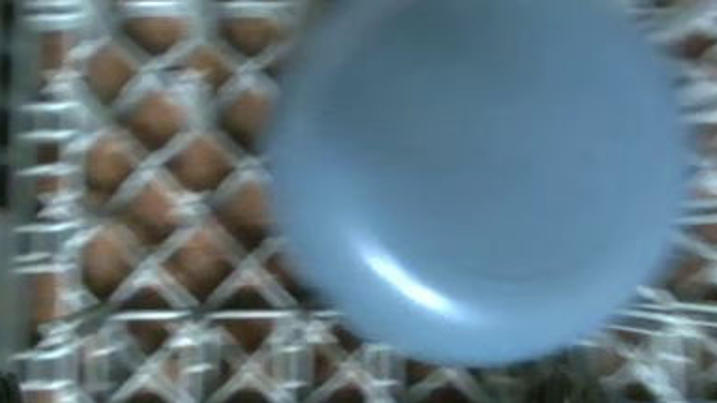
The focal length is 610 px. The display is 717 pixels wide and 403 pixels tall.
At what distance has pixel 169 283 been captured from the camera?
12.40 inches

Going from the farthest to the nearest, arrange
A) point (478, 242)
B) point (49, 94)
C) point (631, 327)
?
point (631, 327)
point (49, 94)
point (478, 242)

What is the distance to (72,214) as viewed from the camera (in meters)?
0.31

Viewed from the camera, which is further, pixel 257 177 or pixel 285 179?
pixel 257 177

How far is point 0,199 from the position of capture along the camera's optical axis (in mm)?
283

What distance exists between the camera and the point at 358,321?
26.7cm

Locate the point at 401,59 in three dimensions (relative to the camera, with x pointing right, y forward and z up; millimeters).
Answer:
(17, 254, 58)

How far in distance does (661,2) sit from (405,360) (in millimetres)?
264

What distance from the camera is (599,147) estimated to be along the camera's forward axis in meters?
0.26

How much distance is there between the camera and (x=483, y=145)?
25.2cm

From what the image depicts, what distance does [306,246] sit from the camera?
0.26 metres

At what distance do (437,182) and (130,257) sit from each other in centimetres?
16.9

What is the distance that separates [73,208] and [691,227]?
34.4 cm

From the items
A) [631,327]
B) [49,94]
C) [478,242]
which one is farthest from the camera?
[631,327]

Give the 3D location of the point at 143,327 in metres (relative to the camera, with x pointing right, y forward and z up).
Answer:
(-0.115, 0.313, -0.067)

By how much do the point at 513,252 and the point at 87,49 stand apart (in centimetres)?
24.8

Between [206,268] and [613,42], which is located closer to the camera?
[613,42]

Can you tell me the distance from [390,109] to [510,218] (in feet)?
0.21

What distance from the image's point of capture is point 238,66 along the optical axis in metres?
0.34

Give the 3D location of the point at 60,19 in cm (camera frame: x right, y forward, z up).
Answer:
(-16.8, 32.3, 10.3)

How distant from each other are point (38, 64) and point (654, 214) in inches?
12.41

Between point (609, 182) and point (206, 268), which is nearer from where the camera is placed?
point (609, 182)

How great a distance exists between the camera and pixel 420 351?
0.27 meters
